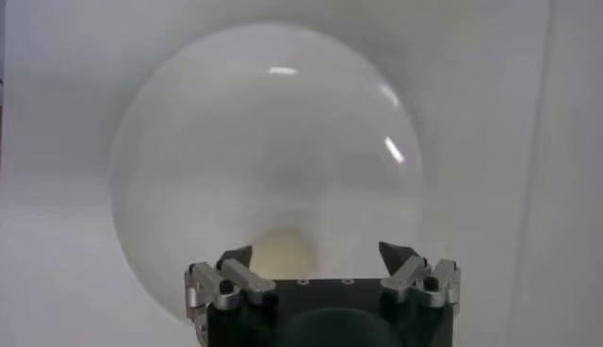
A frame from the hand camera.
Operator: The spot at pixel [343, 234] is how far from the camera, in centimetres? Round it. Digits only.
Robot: 35
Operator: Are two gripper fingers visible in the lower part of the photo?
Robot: Yes, two are visible.
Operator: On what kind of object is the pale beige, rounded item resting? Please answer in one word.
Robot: Dish
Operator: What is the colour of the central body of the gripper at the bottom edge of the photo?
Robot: Black
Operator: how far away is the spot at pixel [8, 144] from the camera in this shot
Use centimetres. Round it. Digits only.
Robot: 27
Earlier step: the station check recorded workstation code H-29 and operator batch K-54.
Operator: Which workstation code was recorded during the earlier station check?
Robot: H-29
